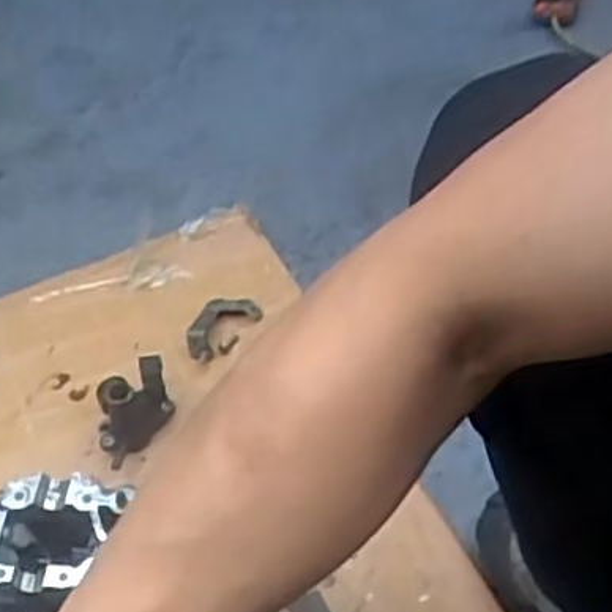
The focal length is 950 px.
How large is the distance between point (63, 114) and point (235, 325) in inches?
23.58

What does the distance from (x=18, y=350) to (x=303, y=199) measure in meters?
0.388

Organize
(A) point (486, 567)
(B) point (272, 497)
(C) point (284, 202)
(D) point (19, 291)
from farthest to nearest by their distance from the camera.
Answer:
(C) point (284, 202) → (D) point (19, 291) → (A) point (486, 567) → (B) point (272, 497)

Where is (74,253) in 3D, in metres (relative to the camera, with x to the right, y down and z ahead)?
(-0.279, -0.064, 1.135)

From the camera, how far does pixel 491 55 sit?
5.008ft

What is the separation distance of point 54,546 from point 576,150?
1.707ft

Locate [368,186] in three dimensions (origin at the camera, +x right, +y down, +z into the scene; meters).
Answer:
(0.075, -0.146, 1.184)

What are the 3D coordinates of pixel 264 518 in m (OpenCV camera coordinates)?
(-0.014, 0.071, 0.319)

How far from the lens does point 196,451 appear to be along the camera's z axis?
33.0cm

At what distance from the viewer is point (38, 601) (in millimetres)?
650

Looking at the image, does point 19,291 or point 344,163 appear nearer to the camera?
point 19,291

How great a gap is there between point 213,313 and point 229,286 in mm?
49

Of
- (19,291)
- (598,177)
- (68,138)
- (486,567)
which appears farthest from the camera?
(68,138)

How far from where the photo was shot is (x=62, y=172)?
129.9cm

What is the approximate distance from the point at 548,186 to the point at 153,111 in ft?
3.915

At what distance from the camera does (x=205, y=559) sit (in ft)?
1.053

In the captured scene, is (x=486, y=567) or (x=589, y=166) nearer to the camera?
(x=589, y=166)

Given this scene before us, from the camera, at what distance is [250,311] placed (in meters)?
0.985

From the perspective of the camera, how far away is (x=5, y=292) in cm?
106.3

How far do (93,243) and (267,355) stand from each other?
0.873 metres

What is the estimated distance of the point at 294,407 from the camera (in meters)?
0.316

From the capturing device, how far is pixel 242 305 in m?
0.990

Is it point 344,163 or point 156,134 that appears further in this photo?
point 156,134
